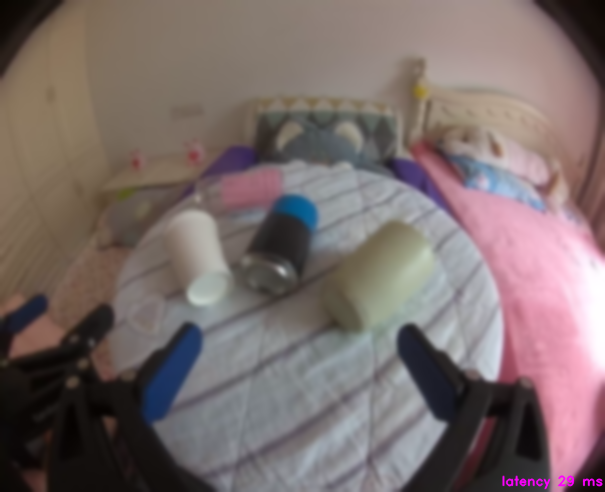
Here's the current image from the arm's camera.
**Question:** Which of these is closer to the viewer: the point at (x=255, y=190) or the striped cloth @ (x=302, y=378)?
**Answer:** the striped cloth @ (x=302, y=378)

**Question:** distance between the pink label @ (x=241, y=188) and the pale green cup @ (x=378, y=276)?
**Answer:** Around 9.1 inches.

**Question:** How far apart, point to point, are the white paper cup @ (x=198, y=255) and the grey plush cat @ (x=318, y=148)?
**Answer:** Close to 32.0 inches.

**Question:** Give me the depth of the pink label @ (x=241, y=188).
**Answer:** Roughly 12.7 inches.

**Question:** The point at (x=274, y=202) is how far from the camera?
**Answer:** Somewhere near 11.2 inches.

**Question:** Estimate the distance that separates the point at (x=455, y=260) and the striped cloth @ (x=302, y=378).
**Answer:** The distance is about 10.4 inches.

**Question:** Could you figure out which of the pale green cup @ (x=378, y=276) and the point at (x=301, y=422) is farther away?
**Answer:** That would be the pale green cup @ (x=378, y=276).

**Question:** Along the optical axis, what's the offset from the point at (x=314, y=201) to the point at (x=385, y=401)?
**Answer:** -8.7 inches, approximately.

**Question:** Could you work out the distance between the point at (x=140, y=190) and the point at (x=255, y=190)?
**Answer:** About 45.6 inches.

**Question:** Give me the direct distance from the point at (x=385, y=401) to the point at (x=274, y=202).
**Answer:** Around 9.9 inches, point to point.

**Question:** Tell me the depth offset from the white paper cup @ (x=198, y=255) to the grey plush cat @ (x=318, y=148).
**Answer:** It's 25.6 inches farther away.

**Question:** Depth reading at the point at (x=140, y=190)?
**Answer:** Looks like 42.0 inches.

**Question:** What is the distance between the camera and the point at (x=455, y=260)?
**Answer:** Roughly 11.2 inches from the viewpoint.

